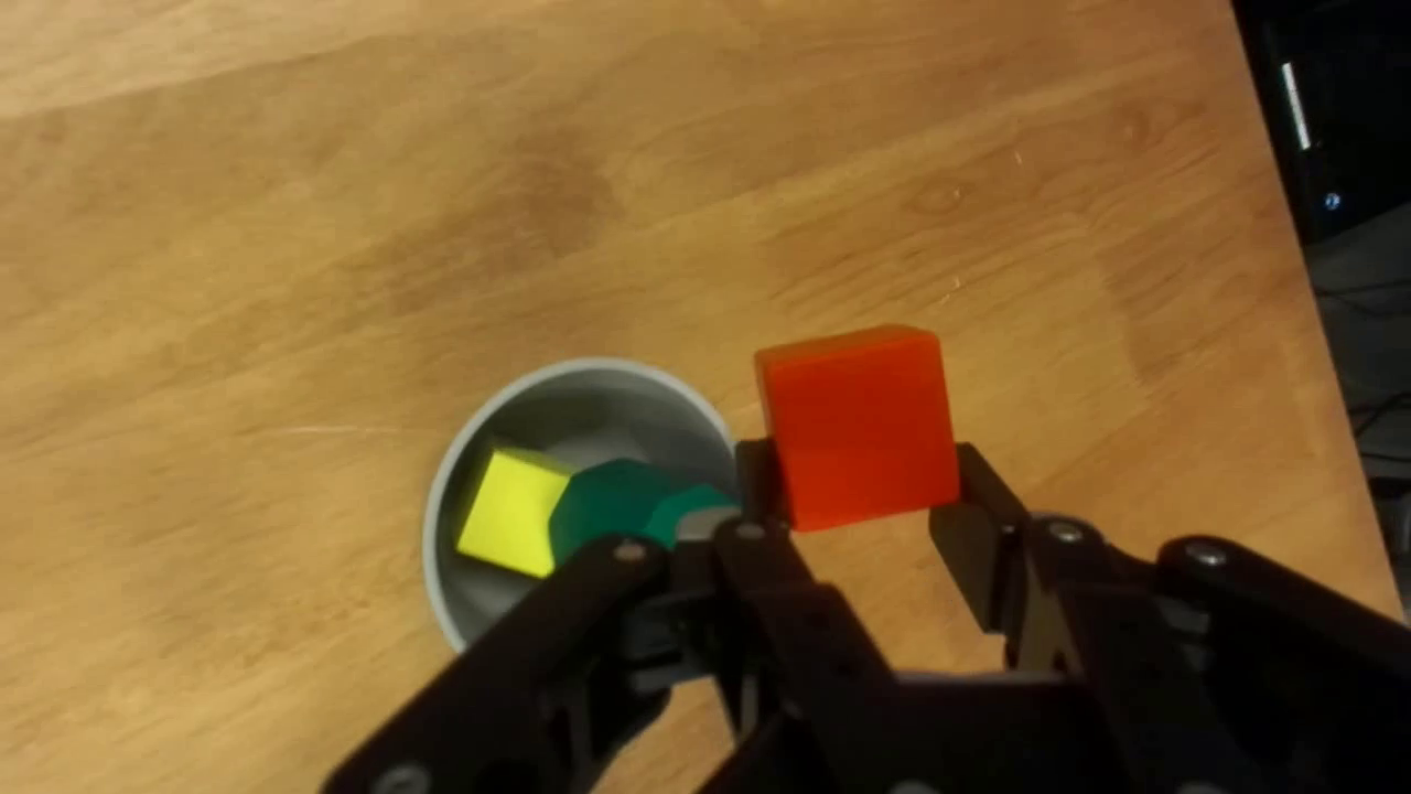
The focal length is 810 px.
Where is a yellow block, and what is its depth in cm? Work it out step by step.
Position in the image: (512, 510)
Endpoints: (501, 567), (538, 455)
Span in pixels = sqrt((538 - 501)**2 + (567 - 455)**2) = 118 px
Actual span ~ 3.2 cm
Depth = focal length * actual span / span in pixels = 810 * 3.2 / 118 = 22.0 cm
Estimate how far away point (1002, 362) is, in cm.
34.0
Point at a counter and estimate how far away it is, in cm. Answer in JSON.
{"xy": [276, 221], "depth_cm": 22.5}
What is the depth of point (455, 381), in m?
0.244
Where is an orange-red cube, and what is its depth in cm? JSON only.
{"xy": [858, 427], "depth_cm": 14.9}
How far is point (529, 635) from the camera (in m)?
0.100
